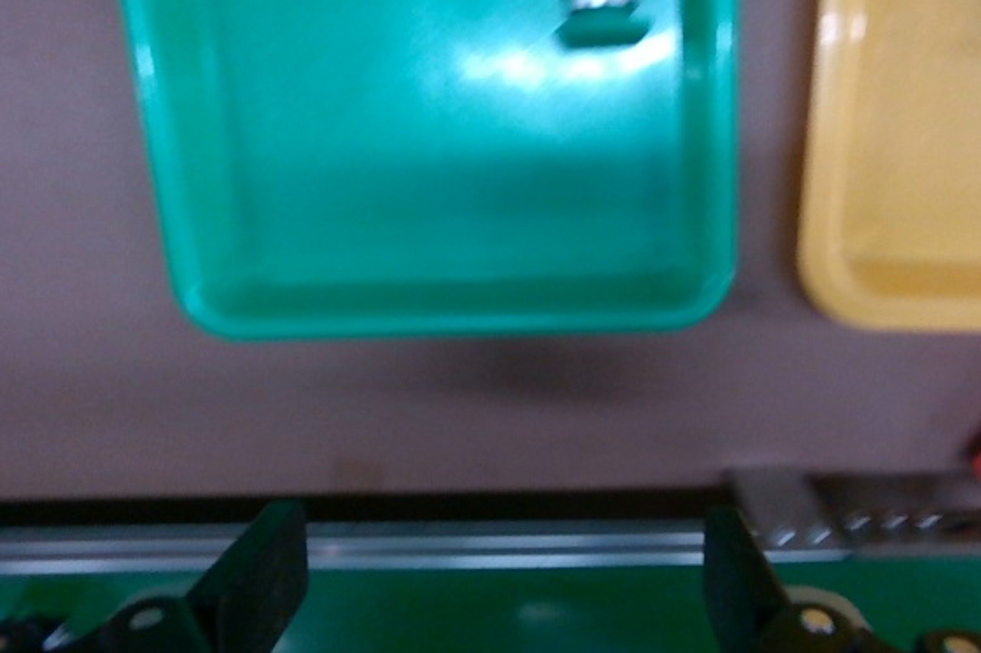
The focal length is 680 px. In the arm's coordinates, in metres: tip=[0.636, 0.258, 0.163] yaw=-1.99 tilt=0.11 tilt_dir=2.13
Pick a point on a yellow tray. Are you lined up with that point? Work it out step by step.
Yellow tray: at (959, 209)
Where the gripper would land: (551, 331)
Gap right in the image ≈ 0.185 m
Gap up in the image ≈ 0.057 m
Image right, in the arm's axes = (cos(yaw), sin(yaw)) = (cos(-1.99), sin(-1.99)) = (-0.407, -0.913)
Image up, in the arm's axes = (-sin(yaw), cos(yaw)) = (0.913, -0.407)
Move = gap right × image right + gap up × image up = 0.185 × (-0.407, -0.913) + 0.057 × (0.913, -0.407) = (-0.023, -0.192) m
Goal = tip + move = (0.636, 0.258) + (-0.023, -0.192) = (0.613, 0.066) m
Length of the move = √((-0.023)² + (-0.192)²) = 0.193 m
Lined up (within 0.02 m)? 0.193 ≥ 0.02, so no
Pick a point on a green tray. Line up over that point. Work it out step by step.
Green tray: at (389, 160)
Where the gripper would land: (551, 331)
Gap right in the image ≈ -0.072 m
Gap up in the image ≈ 0.083 m
Image right, in the arm's axes = (cos(yaw), sin(yaw)) = (cos(-1.99), sin(-1.99)) = (-0.407, -0.913)
Image up, in the arm's axes = (-sin(yaw), cos(yaw)) = (0.913, -0.407)
Move = gap right × image right + gap up × image up = -0.072 × (-0.407, -0.913) + 0.083 × (0.913, -0.407) = (0.105, 0.032) m
Goal = tip + move = (0.636, 0.258) + (0.105, 0.032) = (0.741, 0.290) m
Length of the move = √(0.105² + 0.032²) = 0.110 m
Already lined up (within 0.02 m)? 0.110 ≥ 0.02, so no
